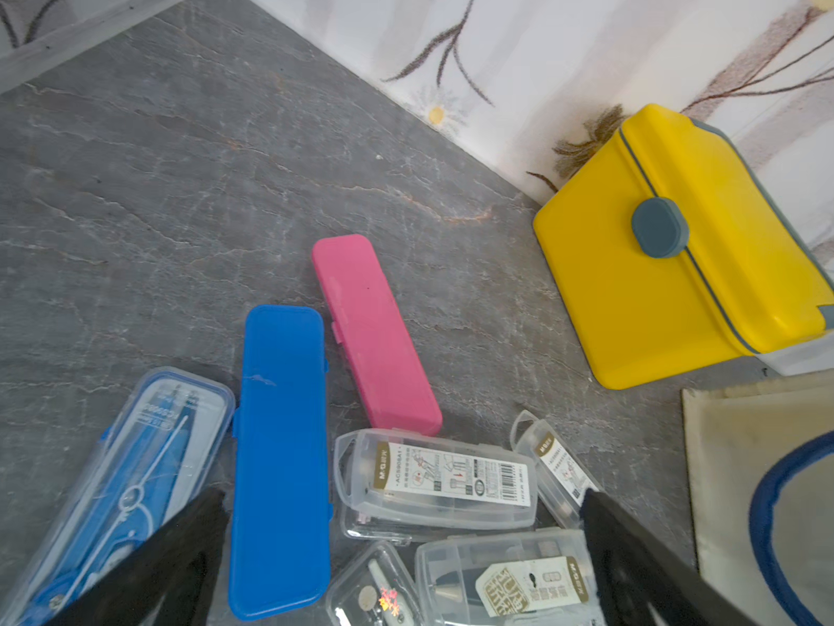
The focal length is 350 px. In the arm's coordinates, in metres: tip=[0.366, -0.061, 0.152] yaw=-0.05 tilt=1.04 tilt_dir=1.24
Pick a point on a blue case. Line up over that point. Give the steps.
Blue case: pixel (280, 458)
Going straight down, the gripper lands at: (308, 510)
Gap right in the image ≈ -0.018 m
Gap up in the image ≈ 0.024 m
Image right, in the arm's axes = (cos(yaw), sin(yaw)) = (cos(-0.05), sin(-0.05)) = (0.999, -0.050)
Image up, in the arm's axes = (-sin(yaw), cos(yaw)) = (0.050, 0.999)
Move = gap right × image right + gap up × image up = -0.018 × (0.999, -0.050) + 0.024 × (0.050, 0.999) = (-0.017, 0.025) m
Target = tip + move = (0.366, -0.061) + (-0.017, 0.025) = (0.349, -0.036) m
Length of the move = √((-0.017)² + 0.025²) = 0.030 m
Lined up already (within 0.02 m)? 0.030 ≥ 0.02, so no
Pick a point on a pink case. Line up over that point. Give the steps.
Pink case: pixel (375, 332)
Going straight down, the gripper lands at: (308, 510)
Gap right in the image ≈ 0.034 m
Gap up in the image ≈ 0.106 m
Image right, in the arm's axes = (cos(yaw), sin(yaw)) = (cos(-0.05), sin(-0.05)) = (0.999, -0.050)
Image up, in the arm's axes = (-sin(yaw), cos(yaw)) = (0.050, 0.999)
Move = gap right × image right + gap up × image up = 0.034 × (0.999, -0.050) + 0.106 × (0.050, 0.999) = (0.039, 0.104) m
Target = tip + move = (0.366, -0.061) + (0.039, 0.104) = (0.405, 0.043) m
Length of the move = √(0.039² + 0.104²) = 0.111 m
Lined up already (within 0.02 m)? 0.111 ≥ 0.02, so no
